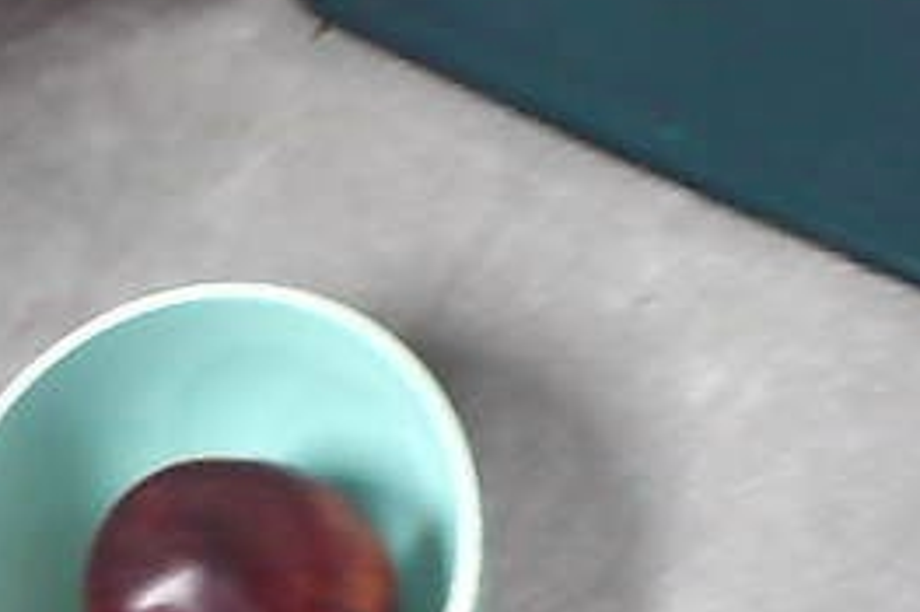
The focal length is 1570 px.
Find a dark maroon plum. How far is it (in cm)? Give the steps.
Position in the image: (239, 592)
Opposite edges: (85, 594), (393, 594)
Size in pixels = 393 - 85 = 308 px
Physical size ≈ 6.4 cm
Distance from the camera = focal length * physical size / size in pixels = 1570 * 6.4 / 308 = 32.6 cm
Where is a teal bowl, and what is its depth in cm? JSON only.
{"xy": [225, 365], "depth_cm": 35.0}
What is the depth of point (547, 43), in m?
0.384
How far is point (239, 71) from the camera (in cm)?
41.5
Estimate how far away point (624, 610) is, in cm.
33.8
